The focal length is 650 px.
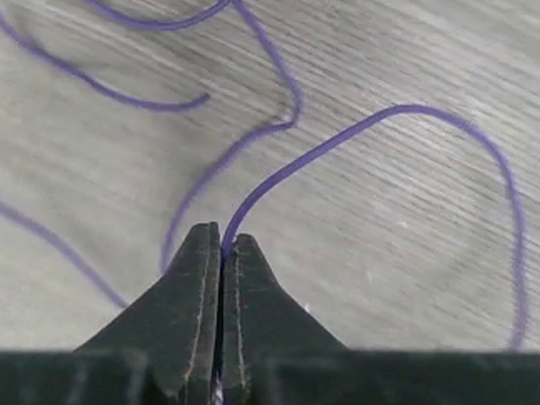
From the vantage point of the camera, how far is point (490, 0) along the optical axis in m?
0.169

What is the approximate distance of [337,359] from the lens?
0.035 m

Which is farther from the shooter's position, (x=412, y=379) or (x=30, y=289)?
(x=30, y=289)

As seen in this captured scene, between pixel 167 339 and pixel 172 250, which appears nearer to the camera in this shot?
pixel 167 339

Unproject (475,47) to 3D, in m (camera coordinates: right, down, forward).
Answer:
(0.054, -0.041, 0.173)

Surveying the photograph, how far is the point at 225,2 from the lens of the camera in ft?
0.551

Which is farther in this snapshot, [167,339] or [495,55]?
[495,55]

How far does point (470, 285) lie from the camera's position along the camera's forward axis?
0.200 meters

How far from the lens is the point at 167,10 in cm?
16.8

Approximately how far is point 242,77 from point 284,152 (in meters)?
0.024

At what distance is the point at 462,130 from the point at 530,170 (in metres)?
0.023

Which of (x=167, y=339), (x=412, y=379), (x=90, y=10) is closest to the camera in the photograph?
(x=412, y=379)

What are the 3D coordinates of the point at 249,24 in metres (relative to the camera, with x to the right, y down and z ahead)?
(-0.006, -0.047, 0.170)

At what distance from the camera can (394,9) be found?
0.556ft

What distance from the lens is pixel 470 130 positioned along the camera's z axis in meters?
0.182

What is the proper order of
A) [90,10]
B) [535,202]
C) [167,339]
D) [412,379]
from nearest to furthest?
[412,379], [167,339], [90,10], [535,202]

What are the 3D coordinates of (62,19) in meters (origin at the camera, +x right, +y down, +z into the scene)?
(-0.055, -0.049, 0.169)

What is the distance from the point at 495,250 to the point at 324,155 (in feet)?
0.193

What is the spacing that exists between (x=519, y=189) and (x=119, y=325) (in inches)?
5.33

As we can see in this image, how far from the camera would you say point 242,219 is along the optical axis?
7.48 inches

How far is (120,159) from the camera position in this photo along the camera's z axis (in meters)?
0.183

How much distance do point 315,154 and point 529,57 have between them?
62 mm
